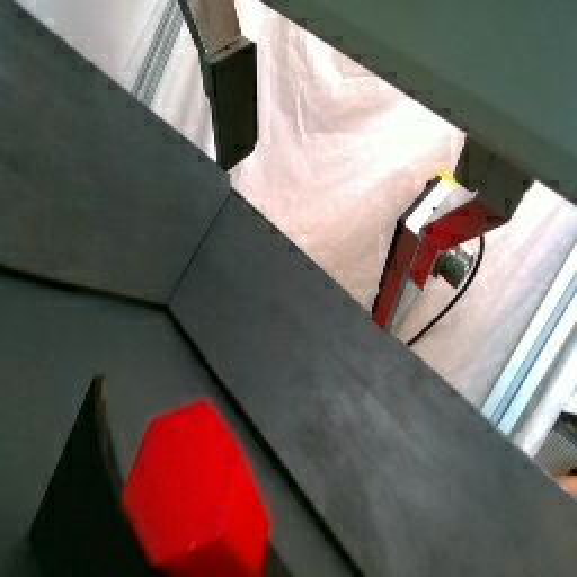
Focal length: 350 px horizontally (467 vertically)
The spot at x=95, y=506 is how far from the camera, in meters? 0.158
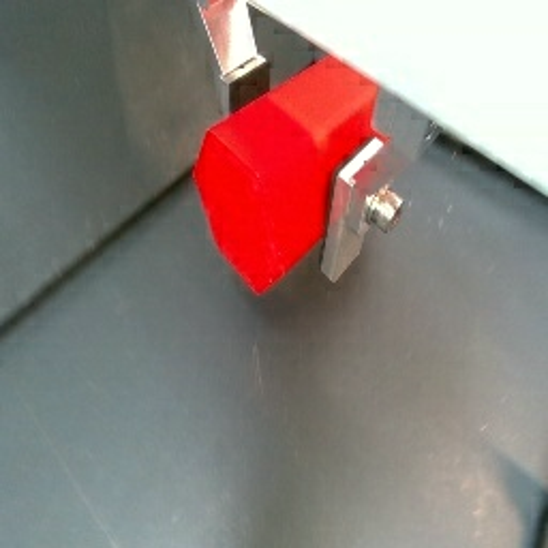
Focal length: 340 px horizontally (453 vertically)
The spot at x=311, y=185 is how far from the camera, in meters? 0.123
